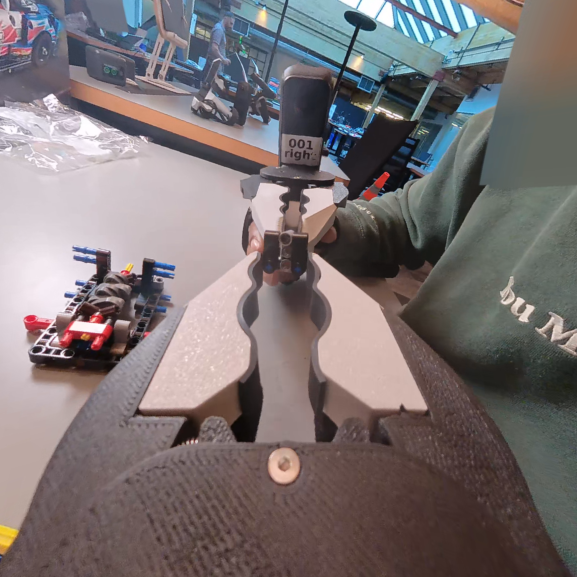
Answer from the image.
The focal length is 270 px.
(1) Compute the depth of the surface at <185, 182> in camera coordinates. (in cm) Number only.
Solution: 47.9
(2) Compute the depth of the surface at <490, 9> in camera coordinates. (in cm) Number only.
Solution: 371.3
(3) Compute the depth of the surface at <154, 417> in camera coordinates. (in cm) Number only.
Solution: 6.3
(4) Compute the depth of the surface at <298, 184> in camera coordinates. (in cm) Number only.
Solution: 24.3
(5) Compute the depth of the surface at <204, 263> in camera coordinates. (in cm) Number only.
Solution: 30.5
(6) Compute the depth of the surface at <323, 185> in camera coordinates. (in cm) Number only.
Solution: 24.4
